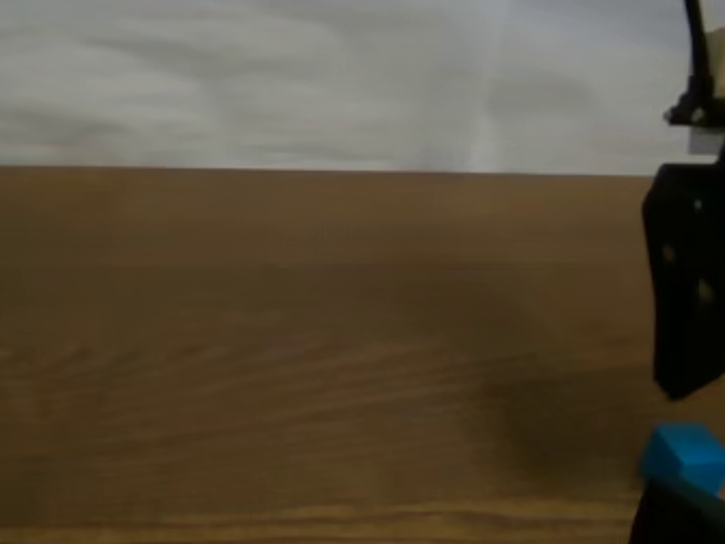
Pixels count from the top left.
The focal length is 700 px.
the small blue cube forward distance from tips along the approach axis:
18.9cm.
